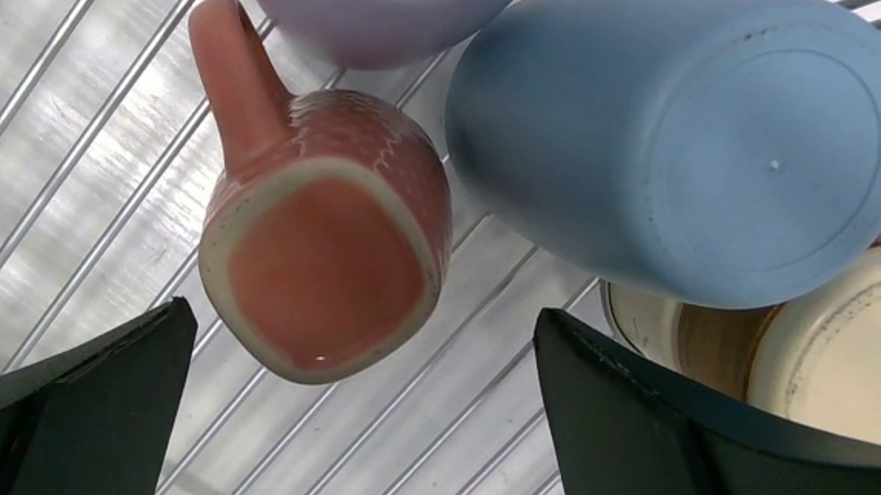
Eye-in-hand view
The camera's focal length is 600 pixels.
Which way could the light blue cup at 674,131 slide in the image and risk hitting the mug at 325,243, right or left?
left
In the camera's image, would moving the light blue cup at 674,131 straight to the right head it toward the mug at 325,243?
no
